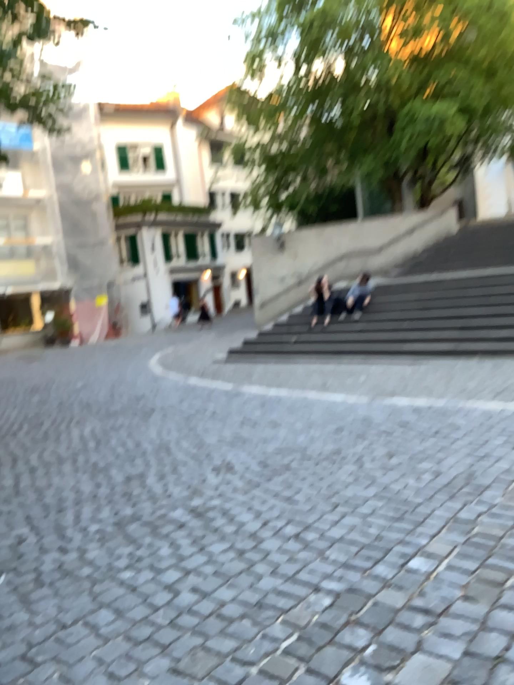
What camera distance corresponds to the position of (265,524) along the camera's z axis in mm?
3352

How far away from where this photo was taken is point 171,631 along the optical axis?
94.3 inches

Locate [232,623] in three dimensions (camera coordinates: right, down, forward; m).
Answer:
(-0.10, 1.20, 2.40)

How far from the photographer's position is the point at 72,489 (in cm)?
448

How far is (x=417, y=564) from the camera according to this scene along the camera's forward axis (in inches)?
107

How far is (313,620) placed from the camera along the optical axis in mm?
2352

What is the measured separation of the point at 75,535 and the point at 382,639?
2.12 meters

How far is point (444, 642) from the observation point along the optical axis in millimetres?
2131

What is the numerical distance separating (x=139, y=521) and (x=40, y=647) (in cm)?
127

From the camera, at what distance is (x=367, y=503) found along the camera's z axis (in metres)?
3.53

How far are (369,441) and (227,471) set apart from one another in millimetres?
1275

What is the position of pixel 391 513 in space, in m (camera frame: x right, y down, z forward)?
(0.78, 1.04, 3.33)

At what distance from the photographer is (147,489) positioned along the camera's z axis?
4.26 metres

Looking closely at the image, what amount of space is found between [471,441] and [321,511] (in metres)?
1.80

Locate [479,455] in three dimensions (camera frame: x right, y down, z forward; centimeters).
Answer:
(167, 90, 428)

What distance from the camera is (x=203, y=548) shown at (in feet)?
10.3
